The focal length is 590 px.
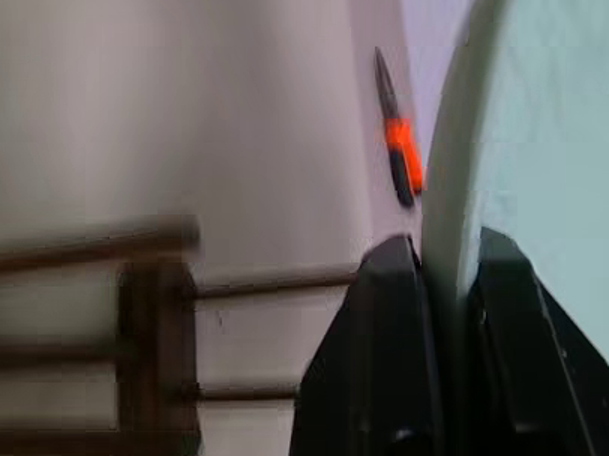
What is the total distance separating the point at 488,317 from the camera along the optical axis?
67 mm

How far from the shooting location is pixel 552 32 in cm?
12.2

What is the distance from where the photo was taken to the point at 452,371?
2.77 inches

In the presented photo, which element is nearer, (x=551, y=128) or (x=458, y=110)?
(x=458, y=110)

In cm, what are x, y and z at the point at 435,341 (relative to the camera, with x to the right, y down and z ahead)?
(1.6, 1.4, 7.3)

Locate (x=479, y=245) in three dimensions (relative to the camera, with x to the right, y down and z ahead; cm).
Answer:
(2.3, 0.2, 7.6)

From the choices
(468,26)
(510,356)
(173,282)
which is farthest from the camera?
(173,282)

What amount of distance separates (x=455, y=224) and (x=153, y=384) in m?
0.174

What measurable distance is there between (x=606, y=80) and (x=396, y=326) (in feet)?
0.336

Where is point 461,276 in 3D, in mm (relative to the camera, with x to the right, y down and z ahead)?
(20, 6, 72)

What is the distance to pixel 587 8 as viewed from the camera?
0.127 metres

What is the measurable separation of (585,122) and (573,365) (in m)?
0.084

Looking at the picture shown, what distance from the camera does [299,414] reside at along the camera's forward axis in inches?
2.53

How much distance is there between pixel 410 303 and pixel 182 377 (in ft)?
0.595

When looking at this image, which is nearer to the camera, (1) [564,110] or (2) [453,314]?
(2) [453,314]

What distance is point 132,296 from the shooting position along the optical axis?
0.739 feet

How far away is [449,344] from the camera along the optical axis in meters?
0.071

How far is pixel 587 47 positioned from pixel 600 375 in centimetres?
9.3

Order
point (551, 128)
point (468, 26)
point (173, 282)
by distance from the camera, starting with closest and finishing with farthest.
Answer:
point (468, 26) < point (551, 128) < point (173, 282)

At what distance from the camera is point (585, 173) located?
12.9 centimetres

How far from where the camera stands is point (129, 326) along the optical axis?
224mm

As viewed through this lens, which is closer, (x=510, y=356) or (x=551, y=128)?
(x=510, y=356)
